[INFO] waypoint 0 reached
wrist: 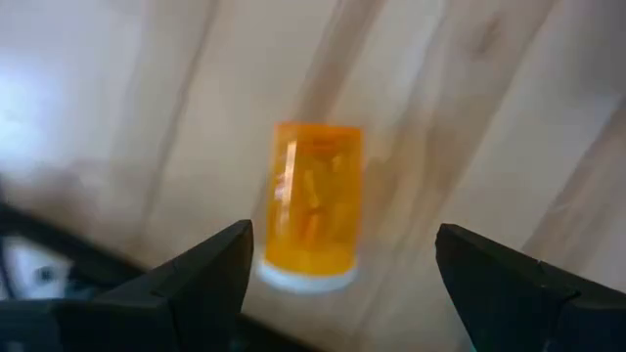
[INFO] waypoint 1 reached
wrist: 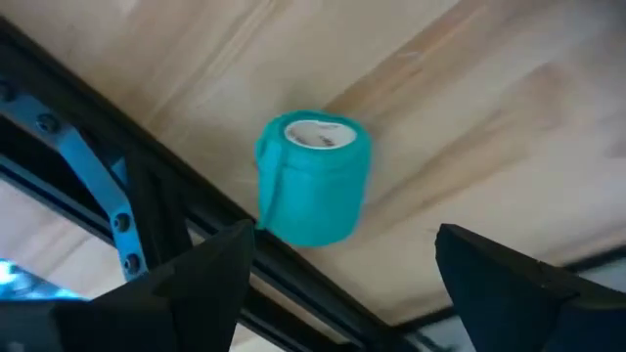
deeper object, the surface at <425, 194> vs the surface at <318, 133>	The surface at <425, 194>
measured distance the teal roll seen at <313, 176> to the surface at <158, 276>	8.0 centimetres
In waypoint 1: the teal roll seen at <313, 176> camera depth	13.7 centimetres
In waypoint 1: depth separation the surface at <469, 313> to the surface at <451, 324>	14.6 centimetres
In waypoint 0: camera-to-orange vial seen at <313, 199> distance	13.6 centimetres
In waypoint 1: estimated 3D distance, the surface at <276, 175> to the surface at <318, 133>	2.8 centimetres
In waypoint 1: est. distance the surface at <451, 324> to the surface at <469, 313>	17.2 centimetres
